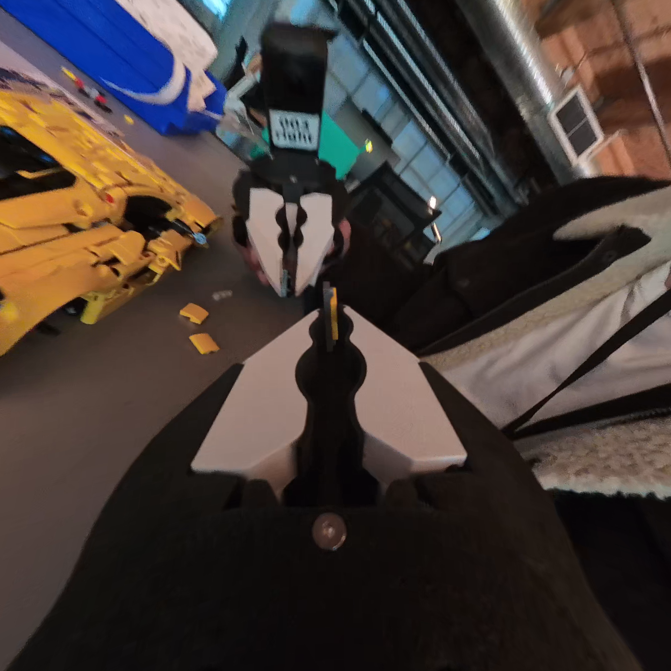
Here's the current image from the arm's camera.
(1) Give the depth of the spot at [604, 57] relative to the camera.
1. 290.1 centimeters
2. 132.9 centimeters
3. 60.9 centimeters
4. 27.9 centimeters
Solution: 1.
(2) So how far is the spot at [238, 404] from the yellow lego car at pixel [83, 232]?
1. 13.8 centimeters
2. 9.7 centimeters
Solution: 1.
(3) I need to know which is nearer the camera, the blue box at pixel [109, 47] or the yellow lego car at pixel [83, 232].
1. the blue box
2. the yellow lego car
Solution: 2.
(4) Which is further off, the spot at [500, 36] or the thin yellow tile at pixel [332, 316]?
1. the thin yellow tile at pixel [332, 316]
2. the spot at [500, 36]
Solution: 2.
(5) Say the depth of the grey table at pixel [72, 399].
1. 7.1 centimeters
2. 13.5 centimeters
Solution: 2.
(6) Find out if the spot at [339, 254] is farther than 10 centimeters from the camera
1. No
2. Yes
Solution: 2.
